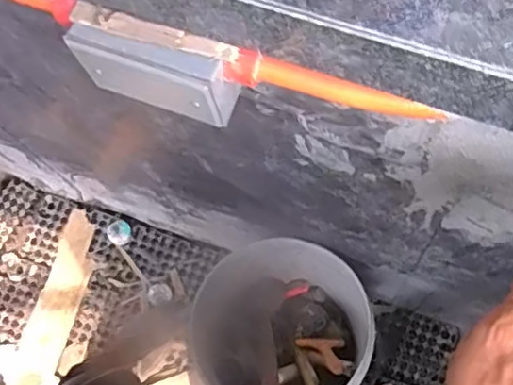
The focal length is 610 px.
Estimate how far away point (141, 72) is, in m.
0.448
